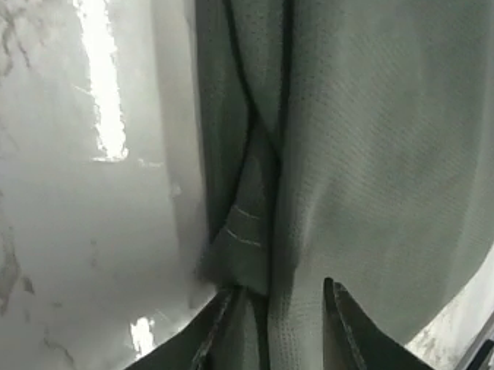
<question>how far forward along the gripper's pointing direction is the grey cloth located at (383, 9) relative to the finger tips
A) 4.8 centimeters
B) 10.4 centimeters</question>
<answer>A)</answer>
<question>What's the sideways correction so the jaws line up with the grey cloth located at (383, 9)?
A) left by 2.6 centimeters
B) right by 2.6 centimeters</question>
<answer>B)</answer>
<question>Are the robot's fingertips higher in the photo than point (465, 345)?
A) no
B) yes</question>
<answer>B)</answer>
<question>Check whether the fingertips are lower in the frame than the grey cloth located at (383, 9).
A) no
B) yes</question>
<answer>B)</answer>
